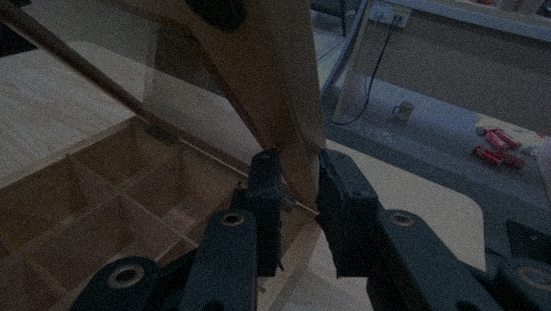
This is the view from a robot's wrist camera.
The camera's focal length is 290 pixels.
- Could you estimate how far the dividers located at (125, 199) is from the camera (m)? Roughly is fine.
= 0.2
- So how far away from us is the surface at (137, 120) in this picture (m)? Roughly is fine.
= 0.3
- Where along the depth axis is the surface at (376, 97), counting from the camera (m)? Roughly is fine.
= 2.1
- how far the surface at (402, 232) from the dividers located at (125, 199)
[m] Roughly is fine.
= 0.2
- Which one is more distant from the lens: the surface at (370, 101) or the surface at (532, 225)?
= surface at (370, 101)
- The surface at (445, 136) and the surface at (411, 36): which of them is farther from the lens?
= surface at (445, 136)
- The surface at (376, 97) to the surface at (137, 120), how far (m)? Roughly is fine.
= 2.0
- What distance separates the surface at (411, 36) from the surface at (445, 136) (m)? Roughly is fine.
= 0.8
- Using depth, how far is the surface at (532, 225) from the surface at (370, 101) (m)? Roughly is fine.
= 1.1
